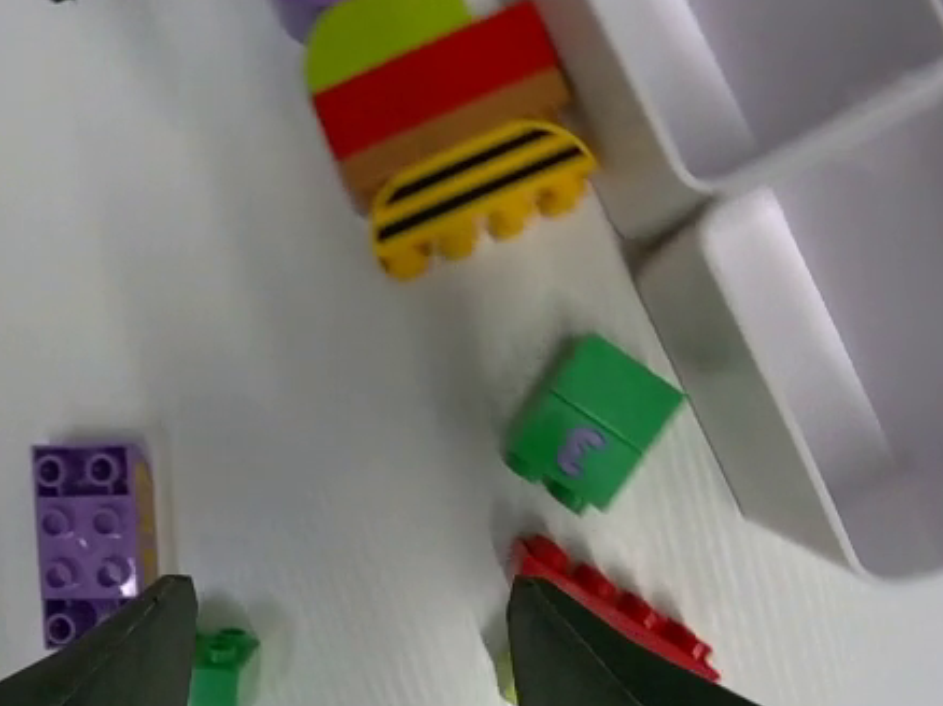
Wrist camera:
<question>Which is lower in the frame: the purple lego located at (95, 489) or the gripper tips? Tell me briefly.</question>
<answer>In the frame, the gripper tips appear lower than the purple lego located at (95, 489).</answer>
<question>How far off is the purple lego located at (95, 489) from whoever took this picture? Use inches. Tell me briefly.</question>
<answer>Somewhere near 10.0 inches.</answer>
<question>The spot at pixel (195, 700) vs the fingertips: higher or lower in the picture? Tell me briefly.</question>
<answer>The spot at pixel (195, 700) is lower in the picture.</answer>
